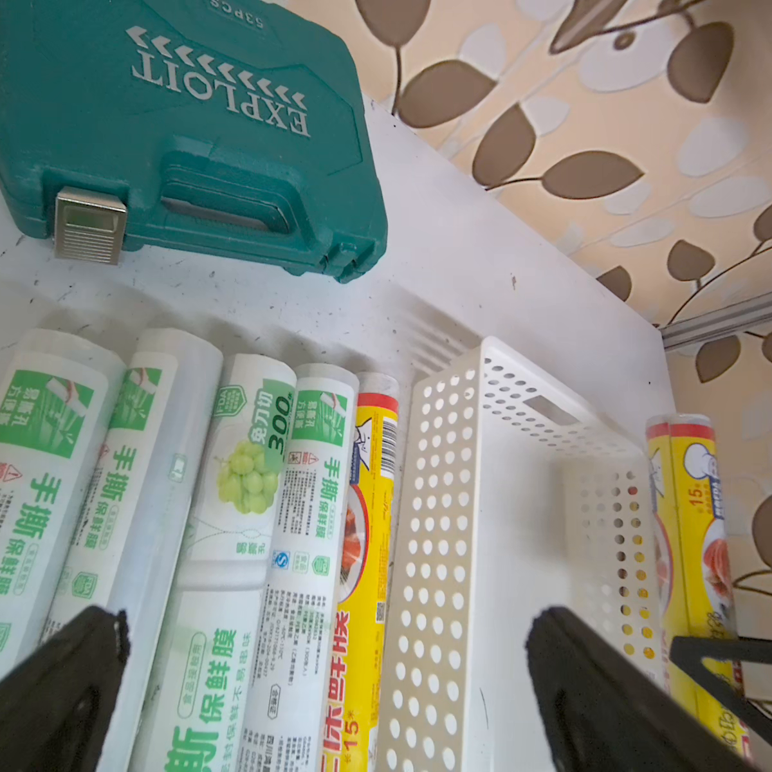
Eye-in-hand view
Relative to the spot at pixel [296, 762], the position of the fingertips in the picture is higher.
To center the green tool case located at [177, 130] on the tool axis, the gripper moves 0.09 m to the left and 0.10 m up.
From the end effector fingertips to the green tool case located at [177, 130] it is 0.25 m.
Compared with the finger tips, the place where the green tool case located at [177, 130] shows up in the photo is higher.
